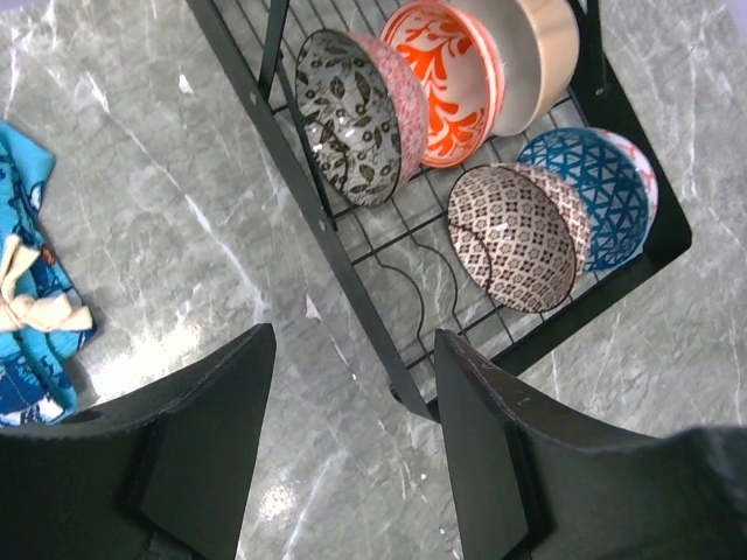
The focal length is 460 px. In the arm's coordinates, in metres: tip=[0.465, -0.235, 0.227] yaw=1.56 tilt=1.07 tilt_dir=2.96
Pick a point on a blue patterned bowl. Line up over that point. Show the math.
Blue patterned bowl: pixel (581, 156)
Spot straight below the gripper: (285, 347)
Error right in the image ≈ 0.196 m
Error up in the image ≈ 0.139 m
Image right, in the arm's axes = (cos(yaw), sin(yaw)) = (cos(1.56), sin(1.56)) = (0.011, 1.000)
Image up, in the arm's axes = (-sin(yaw), cos(yaw)) = (-1.000, 0.011)
Move = error right × image right + error up × image up = 0.196 × (0.011, 1.000) + 0.139 × (-1.000, 0.011) = (-0.137, 0.198) m
New position = tip + move = (0.465, -0.235) + (-0.137, 0.198) = (0.328, -0.037) m
Length of the move = √((-0.137)² + 0.198²) = 0.241 m
Lined up before moving (within 0.02 m)? 0.241 ≥ 0.02, so no
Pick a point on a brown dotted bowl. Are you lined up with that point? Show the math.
Brown dotted bowl: pixel (519, 230)
Spot straight below the gripper: (285, 347)
Error right in the image ≈ 0.183 m
Error up in the image ≈ 0.098 m
Image right, in the arm's axes = (cos(yaw), sin(yaw)) = (cos(1.56), sin(1.56)) = (0.011, 1.000)
Image up, in the arm's axes = (-sin(yaw), cos(yaw)) = (-1.000, 0.011)
Move = error right × image right + error up × image up = 0.183 × (0.011, 1.000) + 0.098 × (-1.000, 0.011) = (-0.096, 0.184) m
New position = tip + move = (0.465, -0.235) + (-0.096, 0.184) = (0.369, -0.051) m
Length of the move = √((-0.096)² + 0.184²) = 0.208 m
Lined up (within 0.02 m)? 0.208 ≥ 0.02, so no
